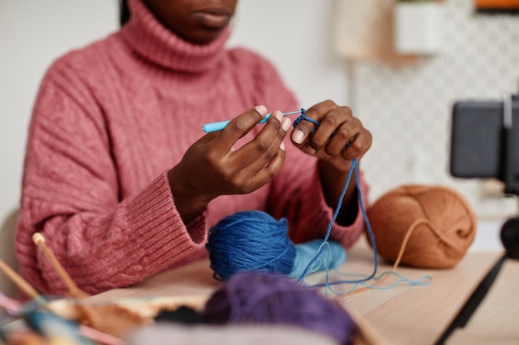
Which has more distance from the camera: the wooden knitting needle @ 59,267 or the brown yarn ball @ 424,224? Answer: the brown yarn ball
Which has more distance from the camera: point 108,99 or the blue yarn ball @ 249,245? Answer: point 108,99
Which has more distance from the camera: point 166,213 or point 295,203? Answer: point 295,203
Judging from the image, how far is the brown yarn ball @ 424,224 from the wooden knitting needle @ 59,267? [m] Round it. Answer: 0.6m
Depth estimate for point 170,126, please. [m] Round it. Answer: 1.5m
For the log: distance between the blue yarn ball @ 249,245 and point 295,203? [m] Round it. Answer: 0.3m
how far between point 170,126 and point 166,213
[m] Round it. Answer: 0.3m
